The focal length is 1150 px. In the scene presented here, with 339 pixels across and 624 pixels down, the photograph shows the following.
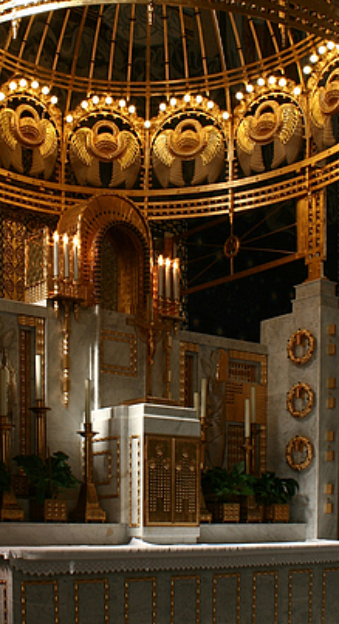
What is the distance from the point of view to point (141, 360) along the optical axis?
993cm

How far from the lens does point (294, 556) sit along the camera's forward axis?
910 cm

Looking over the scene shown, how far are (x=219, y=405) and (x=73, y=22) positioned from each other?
419 centimetres

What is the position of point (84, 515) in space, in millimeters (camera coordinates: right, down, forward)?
(-653, 1545, 8923)

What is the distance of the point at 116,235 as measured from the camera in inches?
398

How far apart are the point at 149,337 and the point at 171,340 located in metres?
0.33

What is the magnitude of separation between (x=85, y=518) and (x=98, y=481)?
380 millimetres

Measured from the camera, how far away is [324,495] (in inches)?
416

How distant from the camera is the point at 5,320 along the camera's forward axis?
9073mm

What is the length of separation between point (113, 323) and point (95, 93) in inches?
100

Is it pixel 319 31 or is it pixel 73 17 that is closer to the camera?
pixel 319 31

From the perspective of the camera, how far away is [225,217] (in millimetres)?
12666

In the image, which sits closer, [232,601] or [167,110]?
[232,601]

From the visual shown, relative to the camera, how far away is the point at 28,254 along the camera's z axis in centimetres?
986

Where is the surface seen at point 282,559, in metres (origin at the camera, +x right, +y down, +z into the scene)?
(0.85, 1.87, 8.99)

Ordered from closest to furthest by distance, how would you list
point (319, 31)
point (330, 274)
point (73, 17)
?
point (319, 31) < point (73, 17) < point (330, 274)

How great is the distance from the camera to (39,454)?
9005 millimetres

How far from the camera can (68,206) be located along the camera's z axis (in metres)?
10.6

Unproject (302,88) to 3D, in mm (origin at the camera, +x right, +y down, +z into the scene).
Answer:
(1199, -2008, 10254)

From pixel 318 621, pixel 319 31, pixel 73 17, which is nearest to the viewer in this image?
pixel 319 31

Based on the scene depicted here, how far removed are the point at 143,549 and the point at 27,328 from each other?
7.19 feet

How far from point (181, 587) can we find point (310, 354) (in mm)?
3125
